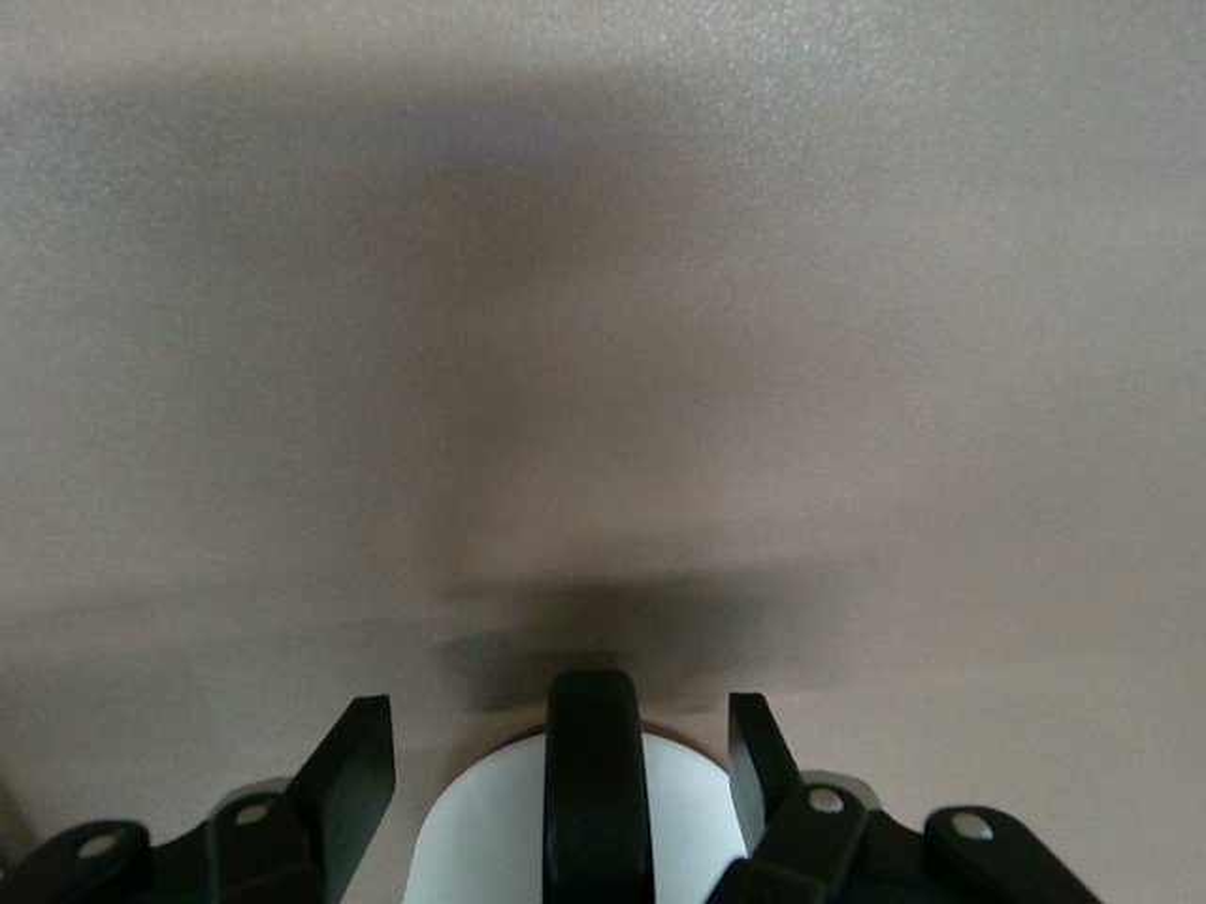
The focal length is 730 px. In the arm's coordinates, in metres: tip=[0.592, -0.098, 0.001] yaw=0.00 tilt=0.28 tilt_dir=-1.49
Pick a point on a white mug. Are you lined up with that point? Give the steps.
White mug: pixel (473, 829)
Spot straight below the gripper: (560, 688)
Error right in the picture ≈ -0.018 m
Error up in the picture ≈ -0.014 m
Picture right, in the arm's axes = (cos(yaw), sin(yaw)) = (cos(0.00), sin(0.00)) = (1.000, 0.000)
Picture up, in the arm's axes = (-sin(yaw), cos(yaw)) = (0.000, 1.000)
Move = error right × picture right + error up × picture up = -0.018 × (1.000, 0.000) + (-0.014) × (0.000, 1.000) = (-0.018, -0.014) m
Goal = tip + move = (0.592, -0.098) + (-0.018, -0.014) = (0.574, -0.112) m
Distance to move = √((-0.018)² + (-0.014)²) = 0.023 m
Lined up (within 0.02 m)? 0.023 ≥ 0.02, so no
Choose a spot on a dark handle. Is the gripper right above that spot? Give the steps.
Dark handle: pixel (600, 791)
Spot straight below the gripper: (560, 688)
Error right in the picture ≈ 0.009 m
Error up in the picture ≈ 0.022 m (measured in the arm's xy plane; from this camera angle, the point appears below the landing spot)
Picture right, in the arm's axes = (cos(yaw), sin(yaw)) = (cos(0.00), sin(0.00)) = (1.000, 0.000)
Picture up, in the arm's axes = (-sin(yaw), cos(yaw)) = (0.000, 1.000)
Move = error right × picture right + error up × picture up = 0.009 × (1.000, 0.000) + 0.022 × (0.000, 1.000) = (0.009, 0.022) m
Goal = tip + move = (0.592, -0.098) + (0.009, 0.022) = (0.601, -0.076) m
Distance to move = √(0.009² + 0.022²) = 0.024 m
Lined up (within 0.02 m)? 0.024 ≥ 0.02, so no
